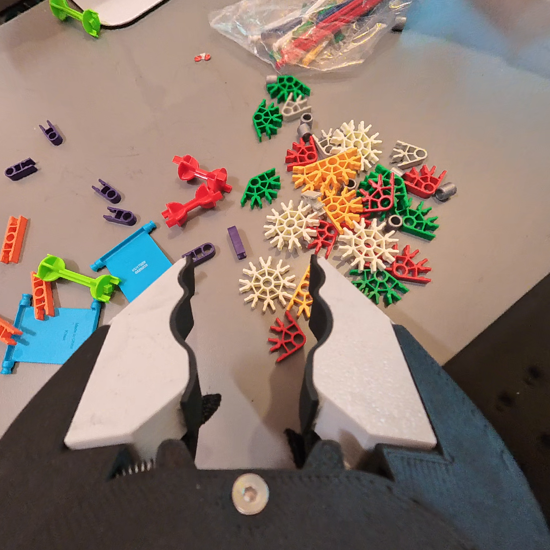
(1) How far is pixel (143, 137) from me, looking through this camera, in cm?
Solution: Roughly 24.5 cm from the viewpoint.
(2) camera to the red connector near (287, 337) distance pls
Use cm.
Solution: It's roughly 19.0 cm from the lens.
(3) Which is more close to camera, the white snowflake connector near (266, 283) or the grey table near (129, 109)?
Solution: The closer one is the white snowflake connector.
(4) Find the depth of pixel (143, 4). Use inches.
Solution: It's 11.5 in away.
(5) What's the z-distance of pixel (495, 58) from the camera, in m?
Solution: Close to 0.262 m.
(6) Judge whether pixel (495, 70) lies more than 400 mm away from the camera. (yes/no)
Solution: No.
